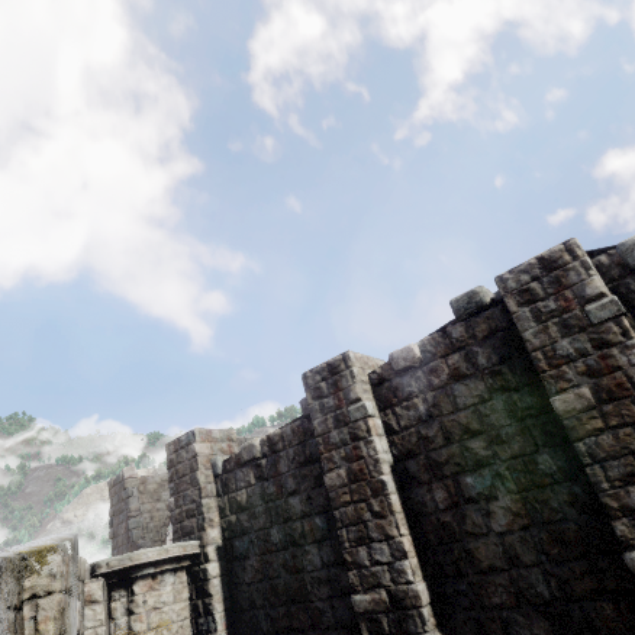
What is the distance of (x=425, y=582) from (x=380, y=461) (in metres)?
1.92

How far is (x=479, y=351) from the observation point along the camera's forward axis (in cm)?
752

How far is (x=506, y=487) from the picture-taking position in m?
6.78

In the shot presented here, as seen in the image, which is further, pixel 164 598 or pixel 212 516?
pixel 212 516

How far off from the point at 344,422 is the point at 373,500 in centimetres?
145

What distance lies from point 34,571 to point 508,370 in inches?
253

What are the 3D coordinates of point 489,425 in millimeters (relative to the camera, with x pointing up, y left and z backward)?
(-1723, -2729, -7146)

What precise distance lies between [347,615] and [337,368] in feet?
14.2

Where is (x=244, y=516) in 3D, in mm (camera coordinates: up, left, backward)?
(-4430, 1580, -10301)

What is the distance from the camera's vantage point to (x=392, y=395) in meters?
8.43

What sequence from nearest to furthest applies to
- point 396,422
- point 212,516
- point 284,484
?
point 396,422
point 284,484
point 212,516

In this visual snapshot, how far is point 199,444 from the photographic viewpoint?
1141 cm

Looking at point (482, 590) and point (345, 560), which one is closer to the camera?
point (482, 590)

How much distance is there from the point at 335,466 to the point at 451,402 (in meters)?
2.44

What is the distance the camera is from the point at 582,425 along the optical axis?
5.95m

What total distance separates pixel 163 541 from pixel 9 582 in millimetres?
19160

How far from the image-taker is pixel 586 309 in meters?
6.21

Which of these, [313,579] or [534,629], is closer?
[534,629]

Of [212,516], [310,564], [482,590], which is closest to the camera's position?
[482,590]

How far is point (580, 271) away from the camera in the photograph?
21.0ft

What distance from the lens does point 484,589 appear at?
6.67m

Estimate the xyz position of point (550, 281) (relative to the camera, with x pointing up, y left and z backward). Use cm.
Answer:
(50, -344, -663)

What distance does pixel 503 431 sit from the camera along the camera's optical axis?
698 centimetres
